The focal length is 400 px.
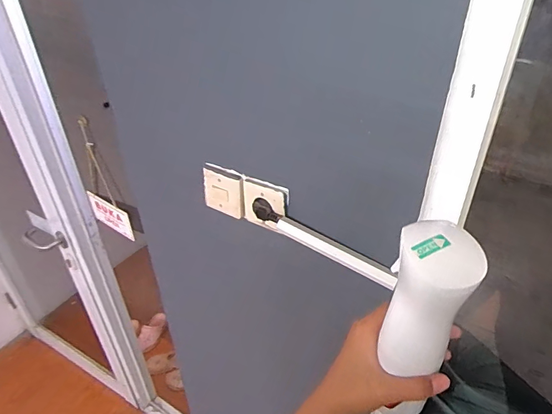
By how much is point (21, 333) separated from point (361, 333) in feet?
8.346

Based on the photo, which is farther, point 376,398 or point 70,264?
point 70,264

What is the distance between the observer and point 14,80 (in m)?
1.015

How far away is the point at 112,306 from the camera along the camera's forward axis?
1.546 meters

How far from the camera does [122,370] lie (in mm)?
1783

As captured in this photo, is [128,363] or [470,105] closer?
[470,105]

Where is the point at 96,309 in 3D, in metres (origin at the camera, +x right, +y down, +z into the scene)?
(-0.666, 0.383, 1.555)

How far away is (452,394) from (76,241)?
1.495 metres

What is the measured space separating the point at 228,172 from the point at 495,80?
1.372ft

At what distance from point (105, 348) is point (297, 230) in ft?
4.520

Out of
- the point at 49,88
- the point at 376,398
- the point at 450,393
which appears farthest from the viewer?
the point at 450,393

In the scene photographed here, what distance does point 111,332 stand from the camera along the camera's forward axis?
1.631 meters

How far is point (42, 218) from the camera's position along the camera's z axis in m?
1.367

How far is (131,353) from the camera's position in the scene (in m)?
1.676

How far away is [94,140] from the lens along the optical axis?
100.9cm

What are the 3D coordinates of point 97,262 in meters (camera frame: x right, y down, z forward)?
(-0.607, 0.190, 1.426)

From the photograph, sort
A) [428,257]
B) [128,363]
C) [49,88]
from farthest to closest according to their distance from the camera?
1. [128,363]
2. [49,88]
3. [428,257]

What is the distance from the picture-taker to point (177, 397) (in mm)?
2030

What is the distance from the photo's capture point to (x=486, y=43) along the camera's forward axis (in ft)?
1.267

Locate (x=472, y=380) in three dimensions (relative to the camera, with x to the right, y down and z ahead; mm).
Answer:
(796, 702, 1577)

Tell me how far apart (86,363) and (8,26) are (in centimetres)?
181.7

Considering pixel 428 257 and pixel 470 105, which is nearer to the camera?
pixel 428 257

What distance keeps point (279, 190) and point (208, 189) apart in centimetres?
14.7
